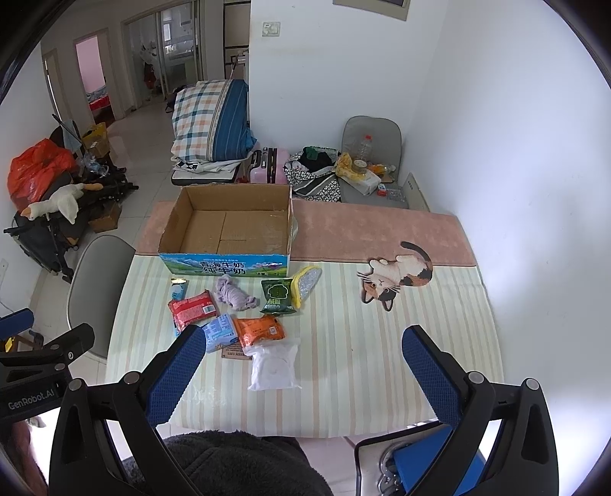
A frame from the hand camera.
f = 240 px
Please tell me the depth of the empty cardboard box located at column 229, row 227 as seen from the camera. No need to be exact.
69 centimeters
The orange packet located at column 260, row 330 and the purple cloth located at column 233, row 296: distance? No need to be exact.
11 centimeters
Give me the range from the camera to the white bag located at column 273, row 366. No need to be exact.
49 centimeters
The point at column 283, row 199 is how far from the camera? No need to be exact.
69 centimeters
What's the camera depth reading for the red packet located at column 193, row 309? No need to be exact.
52 centimeters
